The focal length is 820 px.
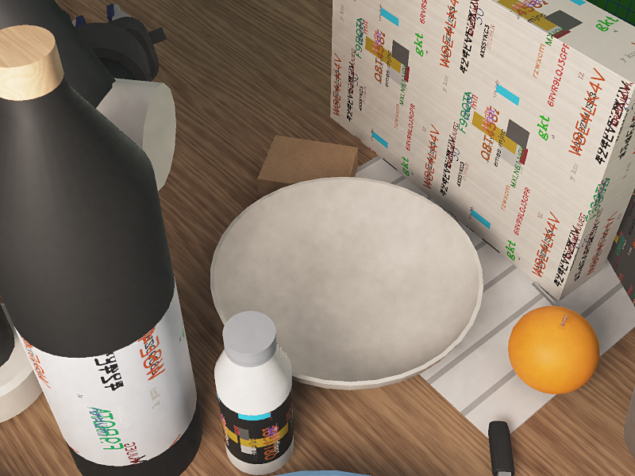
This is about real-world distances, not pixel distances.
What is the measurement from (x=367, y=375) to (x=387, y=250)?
0.124 m

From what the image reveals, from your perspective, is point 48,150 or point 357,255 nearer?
point 48,150

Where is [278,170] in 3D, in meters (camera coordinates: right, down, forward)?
(-0.034, -0.058, 0.698)

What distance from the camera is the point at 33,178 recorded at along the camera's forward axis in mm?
345

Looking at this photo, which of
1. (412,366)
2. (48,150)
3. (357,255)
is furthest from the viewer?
(357,255)

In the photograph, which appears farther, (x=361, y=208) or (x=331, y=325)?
(x=361, y=208)

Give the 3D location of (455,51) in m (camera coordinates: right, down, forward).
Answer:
(0.101, -0.138, 0.600)

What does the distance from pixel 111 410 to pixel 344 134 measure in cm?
40.0

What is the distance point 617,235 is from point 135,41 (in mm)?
397

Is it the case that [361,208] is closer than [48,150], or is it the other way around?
[48,150]

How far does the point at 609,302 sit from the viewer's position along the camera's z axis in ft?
2.088

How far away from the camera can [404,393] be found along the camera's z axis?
1.903 ft

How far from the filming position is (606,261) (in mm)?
665

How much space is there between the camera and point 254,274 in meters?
0.633

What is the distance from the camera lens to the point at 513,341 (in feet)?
1.855

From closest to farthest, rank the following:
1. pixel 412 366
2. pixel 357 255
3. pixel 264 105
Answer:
1. pixel 412 366
2. pixel 357 255
3. pixel 264 105

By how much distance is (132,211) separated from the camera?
0.371 metres

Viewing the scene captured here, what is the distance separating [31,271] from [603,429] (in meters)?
0.397

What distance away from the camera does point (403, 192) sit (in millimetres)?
652

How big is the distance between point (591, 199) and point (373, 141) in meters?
0.242

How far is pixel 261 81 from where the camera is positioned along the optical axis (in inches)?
32.66

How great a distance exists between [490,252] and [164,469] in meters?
0.314

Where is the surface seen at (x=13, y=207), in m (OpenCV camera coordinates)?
(-0.131, -0.013, 0.350)
